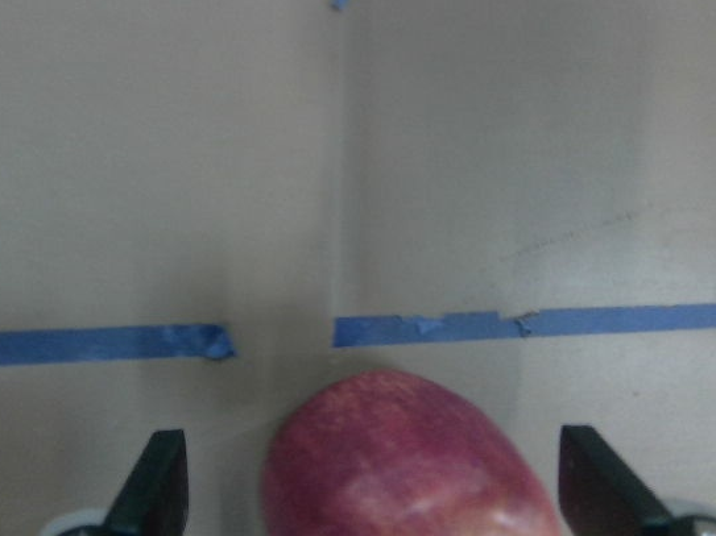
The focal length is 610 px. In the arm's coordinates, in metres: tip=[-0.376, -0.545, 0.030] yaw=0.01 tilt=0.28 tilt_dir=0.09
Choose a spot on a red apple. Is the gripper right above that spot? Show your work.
Red apple: at (387, 456)
Spot straight below the gripper: (368, 441)
Gap right in the picture ≈ 0.002 m
Gap up in the picture ≈ -0.001 m
Picture right, in the arm's axes = (cos(yaw), sin(yaw)) = (cos(0.01), sin(0.01)) = (1.000, 0.010)
Picture up, in the arm's axes = (-sin(yaw), cos(yaw)) = (-0.010, 1.000)
Move = gap right × picture right + gap up × picture up = 0.002 × (1.000, 0.010) + (-0.001) × (-0.010, 1.000) = (0.002, -0.001) m
New position = tip + move = (-0.376, -0.545) + (0.002, -0.001) = (-0.374, -0.546) m
Distance to move = √(0.002² + (-0.001)²) = 0.002 m
Lined up (within 0.02 m)? 0.002 < 0.02, so yes
